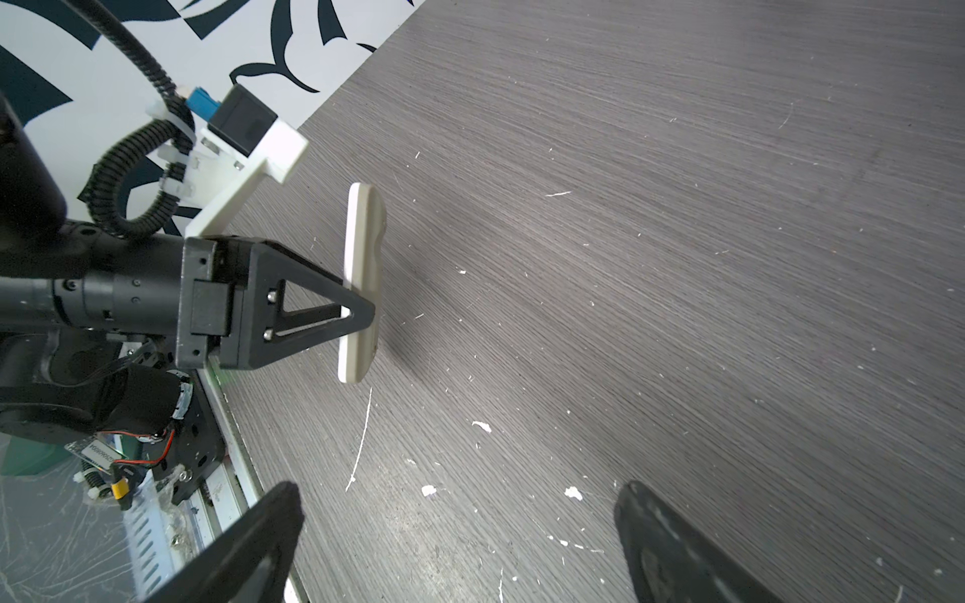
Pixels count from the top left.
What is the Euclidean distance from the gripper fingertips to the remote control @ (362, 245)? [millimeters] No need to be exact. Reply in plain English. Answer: Looks like 172 mm.
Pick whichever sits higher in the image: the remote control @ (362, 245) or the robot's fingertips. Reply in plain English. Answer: In the image, the remote control @ (362, 245) appears higher than the robot's fingertips.
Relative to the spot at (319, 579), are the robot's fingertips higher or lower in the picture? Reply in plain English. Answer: In the picture, the robot's fingertips appear higher than the spot at (319, 579).
